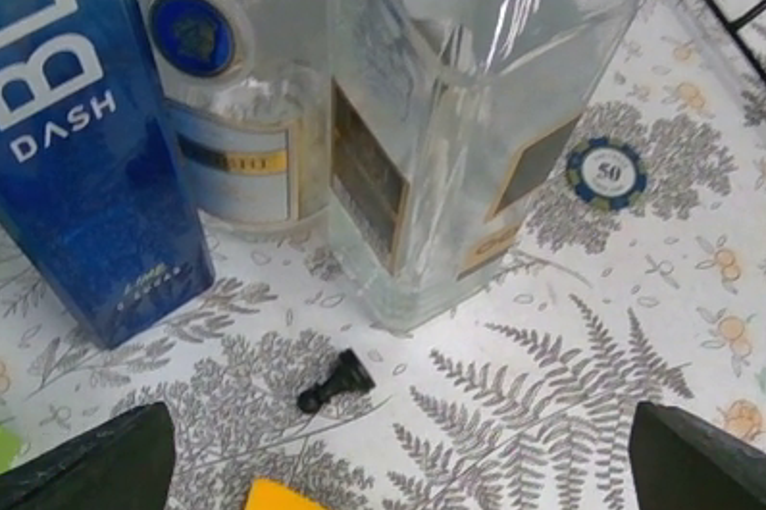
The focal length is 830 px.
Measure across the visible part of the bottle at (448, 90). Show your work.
Actual size: about 7.7 cm
Edge pixels: (334, 91), (594, 89)
Size in the image = sqrt((594 - 334)^2 + (91 - 89)^2) = 260 px
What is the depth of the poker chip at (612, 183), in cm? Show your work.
Actual size: about 3.9 cm
Edge pixels: (586, 143), (628, 207)
Size in the image = sqrt((628 - 586)^2 + (207 - 143)^2) = 77 px
Depth = focal length * actual size / size in the image = 830 * 3.9 / 77 = 42.0 cm
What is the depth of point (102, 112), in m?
0.226
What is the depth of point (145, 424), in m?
0.134
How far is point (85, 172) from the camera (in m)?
0.241
